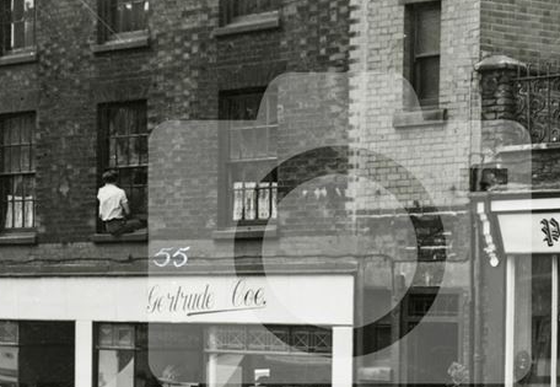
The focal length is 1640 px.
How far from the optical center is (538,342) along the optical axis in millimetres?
19796

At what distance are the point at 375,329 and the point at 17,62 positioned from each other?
865 centimetres

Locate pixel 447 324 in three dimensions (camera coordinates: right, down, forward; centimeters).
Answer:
(212, 166, 2062)

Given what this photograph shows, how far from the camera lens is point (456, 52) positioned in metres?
20.7

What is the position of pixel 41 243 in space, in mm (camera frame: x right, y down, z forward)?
(-3812, 807, 26365)

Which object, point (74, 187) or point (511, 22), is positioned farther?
point (74, 187)

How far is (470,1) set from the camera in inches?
811

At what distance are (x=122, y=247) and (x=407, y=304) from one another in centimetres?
568

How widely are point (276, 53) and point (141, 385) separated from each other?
220 inches

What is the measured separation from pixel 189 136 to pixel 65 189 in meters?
2.92

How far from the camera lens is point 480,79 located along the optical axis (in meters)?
20.1

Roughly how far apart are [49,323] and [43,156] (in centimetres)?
267

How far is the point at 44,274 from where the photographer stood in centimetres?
2612

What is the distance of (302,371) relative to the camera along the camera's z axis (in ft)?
72.9

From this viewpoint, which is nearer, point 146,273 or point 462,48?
point 462,48

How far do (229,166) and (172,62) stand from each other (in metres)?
1.92

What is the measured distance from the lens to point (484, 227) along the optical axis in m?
20.0

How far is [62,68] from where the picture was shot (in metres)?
26.1

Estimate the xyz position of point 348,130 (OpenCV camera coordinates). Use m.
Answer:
(0.91, -0.83, 21.83)

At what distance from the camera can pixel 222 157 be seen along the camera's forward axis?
2360 centimetres

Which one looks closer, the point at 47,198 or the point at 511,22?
the point at 511,22
